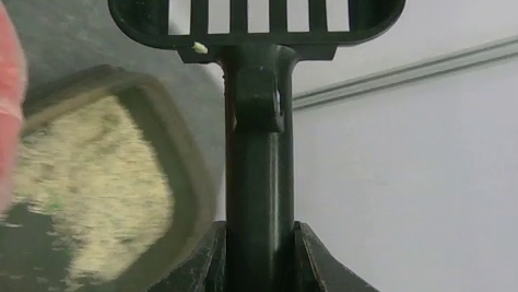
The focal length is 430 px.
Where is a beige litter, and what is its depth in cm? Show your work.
Location: (90, 173)
Edges: (50, 122), (137, 257)
Size in pixels = √((137 − 50)² + (257 − 122)²) = 161 px
Physical size ≈ 20.7 cm
Depth = focal length × physical size / size in pixels = 430 × 20.7 / 161 = 55.3 cm
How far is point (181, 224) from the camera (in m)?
0.614
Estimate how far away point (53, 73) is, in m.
0.511
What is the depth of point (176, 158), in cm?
59.2
